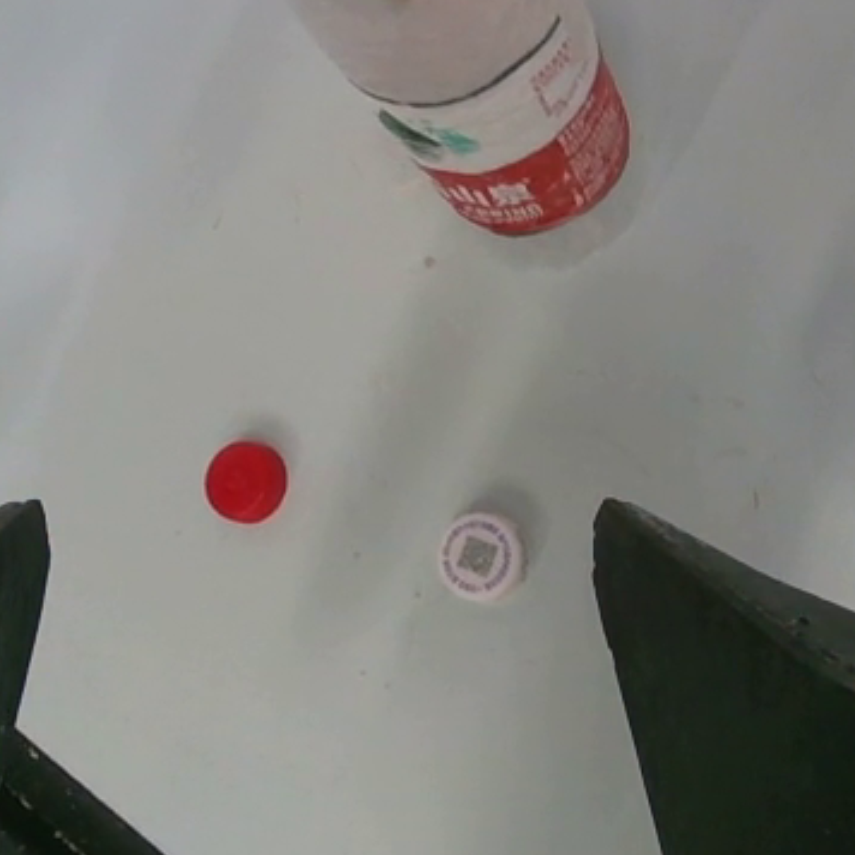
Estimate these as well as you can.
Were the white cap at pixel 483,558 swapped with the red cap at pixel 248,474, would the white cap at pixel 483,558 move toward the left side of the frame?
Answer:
yes
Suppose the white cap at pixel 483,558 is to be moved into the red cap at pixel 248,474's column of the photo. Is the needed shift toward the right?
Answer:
no
